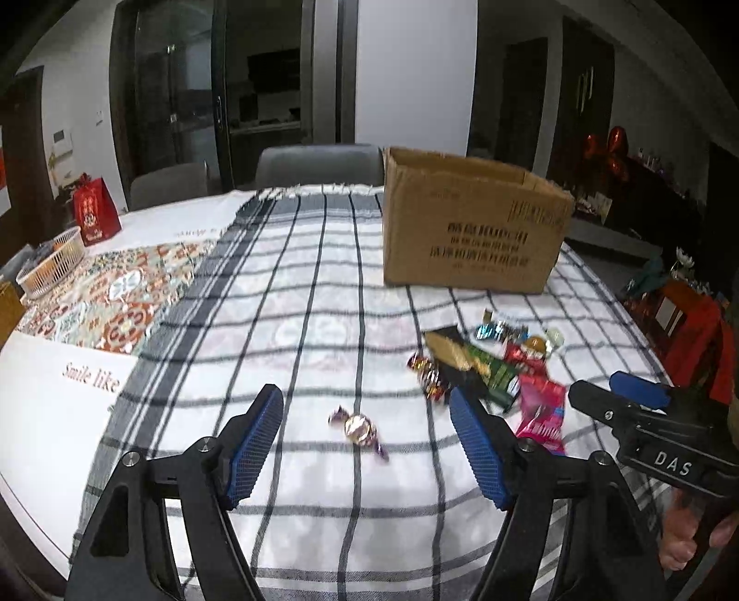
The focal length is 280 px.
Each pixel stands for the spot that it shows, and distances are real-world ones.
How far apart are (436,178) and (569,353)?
0.25 metres

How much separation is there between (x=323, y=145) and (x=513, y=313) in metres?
0.70

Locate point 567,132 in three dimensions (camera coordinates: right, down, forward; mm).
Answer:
(1751, -1579, 1615)

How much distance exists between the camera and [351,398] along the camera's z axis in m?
0.24

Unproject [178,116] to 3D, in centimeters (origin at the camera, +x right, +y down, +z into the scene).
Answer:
(-111.8, -117.6, 110.3)

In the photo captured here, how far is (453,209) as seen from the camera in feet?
0.93

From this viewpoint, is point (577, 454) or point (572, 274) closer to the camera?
point (577, 454)

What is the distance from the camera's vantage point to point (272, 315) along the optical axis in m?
0.31

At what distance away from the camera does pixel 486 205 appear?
10.77 inches

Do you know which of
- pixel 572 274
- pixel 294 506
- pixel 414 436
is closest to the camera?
pixel 294 506

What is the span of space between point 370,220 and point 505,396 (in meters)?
0.41

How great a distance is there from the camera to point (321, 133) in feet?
4.41

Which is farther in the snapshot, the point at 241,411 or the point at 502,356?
the point at 502,356

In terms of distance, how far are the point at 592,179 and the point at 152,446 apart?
3.16 meters

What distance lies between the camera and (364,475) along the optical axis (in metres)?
0.18

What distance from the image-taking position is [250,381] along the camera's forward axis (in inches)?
9.62

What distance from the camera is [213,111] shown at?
1116 millimetres
